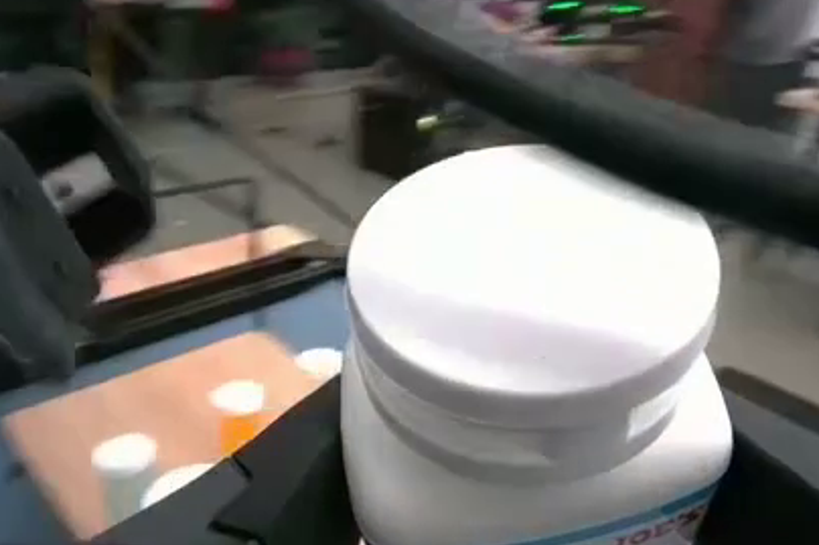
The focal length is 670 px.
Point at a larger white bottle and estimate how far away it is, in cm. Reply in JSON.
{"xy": [536, 432], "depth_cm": 6.8}
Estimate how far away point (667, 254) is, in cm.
7.2
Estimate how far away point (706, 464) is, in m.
0.078
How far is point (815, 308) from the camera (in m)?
2.721
